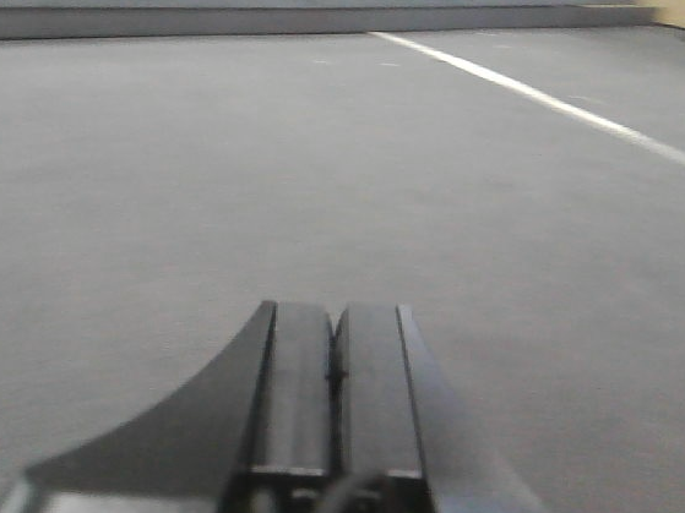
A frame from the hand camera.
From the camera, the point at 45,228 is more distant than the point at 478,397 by nine centimetres.
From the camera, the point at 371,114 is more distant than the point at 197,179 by eighteen centimetres.
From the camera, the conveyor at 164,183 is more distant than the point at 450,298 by ten centimetres.
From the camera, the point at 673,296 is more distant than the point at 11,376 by twelve centimetres.
